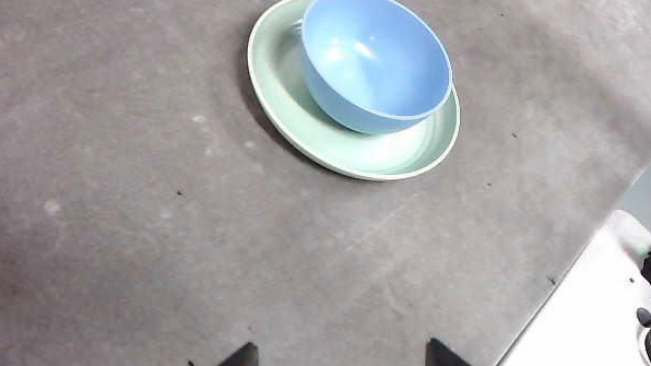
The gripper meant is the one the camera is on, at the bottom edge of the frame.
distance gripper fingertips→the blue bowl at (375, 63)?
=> about 39.9 centimetres
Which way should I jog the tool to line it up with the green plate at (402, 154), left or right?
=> right
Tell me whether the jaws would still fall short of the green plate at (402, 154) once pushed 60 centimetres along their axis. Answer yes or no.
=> no
